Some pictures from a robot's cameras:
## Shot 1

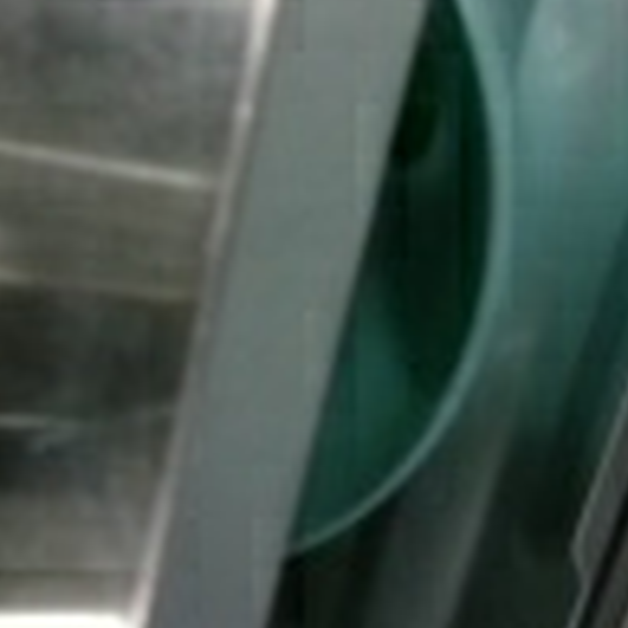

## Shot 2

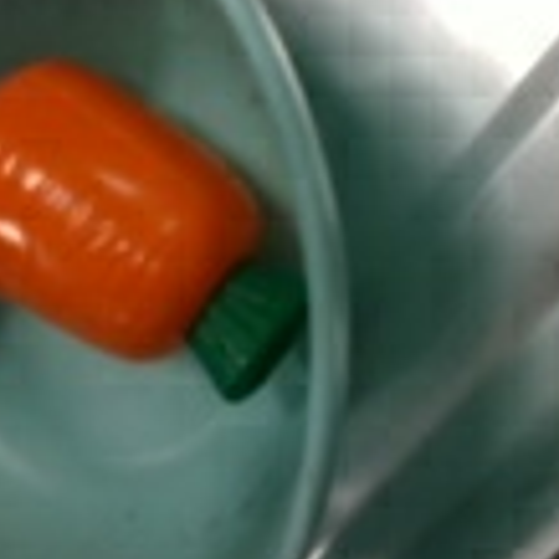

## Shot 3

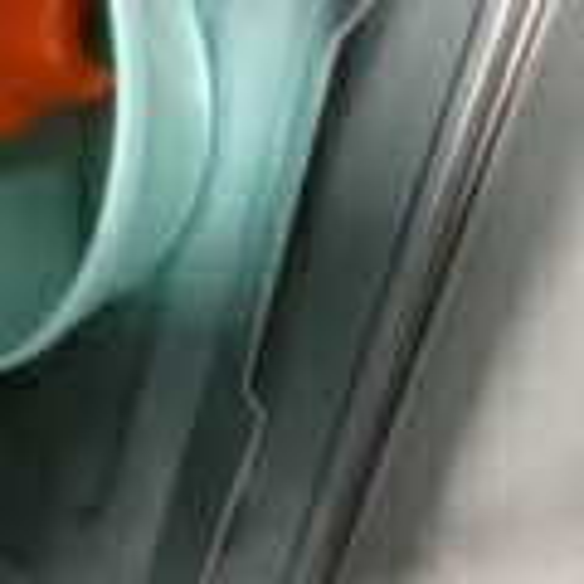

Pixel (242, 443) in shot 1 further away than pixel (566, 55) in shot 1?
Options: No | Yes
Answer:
No
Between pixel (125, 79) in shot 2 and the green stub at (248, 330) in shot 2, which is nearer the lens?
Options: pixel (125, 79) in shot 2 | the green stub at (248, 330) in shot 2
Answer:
the green stub at (248, 330) in shot 2
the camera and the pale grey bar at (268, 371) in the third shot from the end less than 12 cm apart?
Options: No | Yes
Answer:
Yes
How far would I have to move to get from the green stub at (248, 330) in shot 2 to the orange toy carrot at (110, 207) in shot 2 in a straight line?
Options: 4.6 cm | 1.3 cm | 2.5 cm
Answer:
2.5 cm
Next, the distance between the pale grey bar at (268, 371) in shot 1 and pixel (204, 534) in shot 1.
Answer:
1.9 cm.
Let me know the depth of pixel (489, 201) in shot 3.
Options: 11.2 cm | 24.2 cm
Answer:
24.2 cm
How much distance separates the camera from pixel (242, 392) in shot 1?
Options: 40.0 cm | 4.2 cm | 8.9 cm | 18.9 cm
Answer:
8.9 cm
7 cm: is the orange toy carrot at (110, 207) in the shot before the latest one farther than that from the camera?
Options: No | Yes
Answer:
Yes
